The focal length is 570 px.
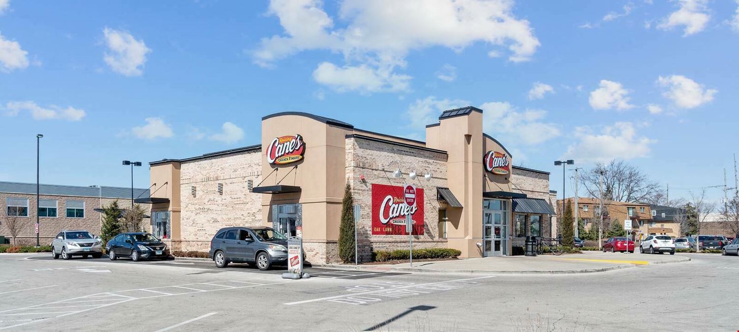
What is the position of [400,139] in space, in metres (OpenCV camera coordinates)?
(1.82, -1.54, 33.59)

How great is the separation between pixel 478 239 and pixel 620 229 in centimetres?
5258

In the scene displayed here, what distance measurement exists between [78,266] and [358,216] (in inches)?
512

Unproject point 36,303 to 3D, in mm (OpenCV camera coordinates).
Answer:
(-8038, 3317, 13695)

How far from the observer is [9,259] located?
3353 centimetres

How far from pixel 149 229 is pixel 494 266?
2942cm

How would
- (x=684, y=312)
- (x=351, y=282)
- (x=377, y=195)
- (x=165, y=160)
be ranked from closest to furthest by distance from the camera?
1. (x=684, y=312)
2. (x=351, y=282)
3. (x=377, y=195)
4. (x=165, y=160)

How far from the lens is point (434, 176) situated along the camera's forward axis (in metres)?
30.2

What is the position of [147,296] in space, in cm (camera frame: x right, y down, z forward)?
(-566, 332, 1450)

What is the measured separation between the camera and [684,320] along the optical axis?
1060 cm

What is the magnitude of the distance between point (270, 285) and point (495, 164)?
747 inches

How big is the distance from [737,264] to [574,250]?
11.1 m

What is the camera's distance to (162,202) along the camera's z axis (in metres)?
34.2

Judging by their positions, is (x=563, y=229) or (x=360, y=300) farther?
(x=563, y=229)

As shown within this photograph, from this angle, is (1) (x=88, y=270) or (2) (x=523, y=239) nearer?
(1) (x=88, y=270)

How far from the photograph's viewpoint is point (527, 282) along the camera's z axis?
1795 cm

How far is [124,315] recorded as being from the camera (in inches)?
457

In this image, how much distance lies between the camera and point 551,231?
4034cm

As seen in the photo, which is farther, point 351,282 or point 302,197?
point 302,197

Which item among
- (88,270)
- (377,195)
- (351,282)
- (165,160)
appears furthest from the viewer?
(165,160)

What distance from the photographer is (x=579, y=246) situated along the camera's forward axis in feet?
181

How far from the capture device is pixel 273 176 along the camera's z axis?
28.0 m

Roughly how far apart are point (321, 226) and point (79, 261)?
44.4ft
